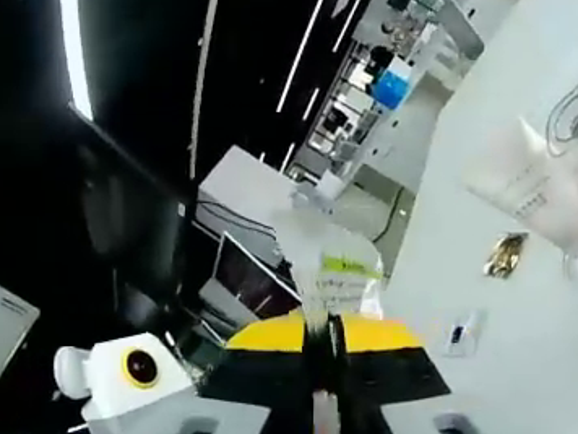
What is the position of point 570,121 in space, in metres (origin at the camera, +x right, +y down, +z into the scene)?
(0.132, -0.040, 0.116)

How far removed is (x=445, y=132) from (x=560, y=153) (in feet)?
2.957

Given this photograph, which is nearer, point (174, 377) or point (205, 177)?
point (174, 377)

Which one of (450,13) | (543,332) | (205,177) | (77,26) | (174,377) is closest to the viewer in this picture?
(174,377)

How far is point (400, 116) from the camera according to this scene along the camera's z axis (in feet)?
8.516

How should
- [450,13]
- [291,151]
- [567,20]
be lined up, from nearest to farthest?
[567,20] → [450,13] → [291,151]

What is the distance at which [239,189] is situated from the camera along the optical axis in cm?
489.4

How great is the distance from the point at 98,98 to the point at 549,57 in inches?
111.78

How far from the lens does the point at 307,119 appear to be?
5868mm

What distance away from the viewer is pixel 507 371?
26.2cm

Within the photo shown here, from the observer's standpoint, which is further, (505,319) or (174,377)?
(505,319)

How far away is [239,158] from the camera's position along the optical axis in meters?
5.098

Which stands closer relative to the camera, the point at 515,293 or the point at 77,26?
the point at 515,293

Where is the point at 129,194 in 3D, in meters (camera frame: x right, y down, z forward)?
(-0.329, -0.036, 0.649)

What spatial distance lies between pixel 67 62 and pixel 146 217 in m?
1.535

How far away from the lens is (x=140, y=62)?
247.9 cm

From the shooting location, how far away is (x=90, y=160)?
2.155ft

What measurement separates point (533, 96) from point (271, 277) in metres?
0.615

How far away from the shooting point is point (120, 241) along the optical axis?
0.850 m

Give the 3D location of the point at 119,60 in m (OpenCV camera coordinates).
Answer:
(-1.377, -1.158, 2.258)

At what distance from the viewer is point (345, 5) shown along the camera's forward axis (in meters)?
4.962

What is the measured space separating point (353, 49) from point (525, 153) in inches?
234.88
